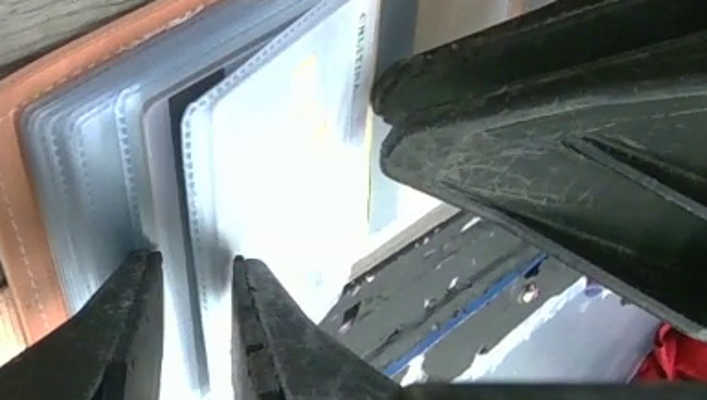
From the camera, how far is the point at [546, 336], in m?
0.459
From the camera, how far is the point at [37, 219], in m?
0.130
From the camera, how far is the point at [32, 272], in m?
0.134
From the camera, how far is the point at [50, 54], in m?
0.120
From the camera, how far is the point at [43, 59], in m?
0.119
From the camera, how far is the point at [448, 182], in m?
0.169
